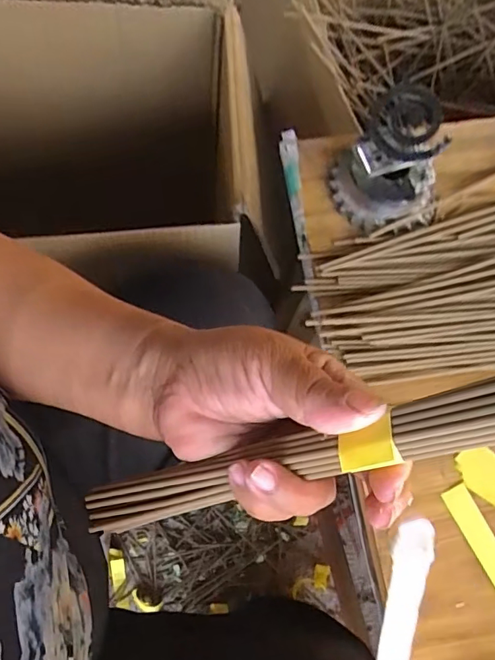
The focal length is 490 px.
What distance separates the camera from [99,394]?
0.248 meters

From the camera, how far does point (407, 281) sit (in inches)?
17.55

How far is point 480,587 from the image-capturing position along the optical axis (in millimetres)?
339

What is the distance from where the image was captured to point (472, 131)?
52.7cm

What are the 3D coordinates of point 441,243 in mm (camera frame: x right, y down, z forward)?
(159, -54, 465)

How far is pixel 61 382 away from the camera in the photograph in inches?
10.21

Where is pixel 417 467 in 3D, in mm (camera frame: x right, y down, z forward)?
(134, 116, 382)

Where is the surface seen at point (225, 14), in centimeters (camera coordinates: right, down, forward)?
(-2.4, -24.3, 53.5)

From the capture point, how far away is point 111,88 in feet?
2.369

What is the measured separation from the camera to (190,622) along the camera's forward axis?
1.171 feet

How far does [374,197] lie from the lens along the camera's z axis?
462mm

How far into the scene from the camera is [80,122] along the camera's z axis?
2.558 ft
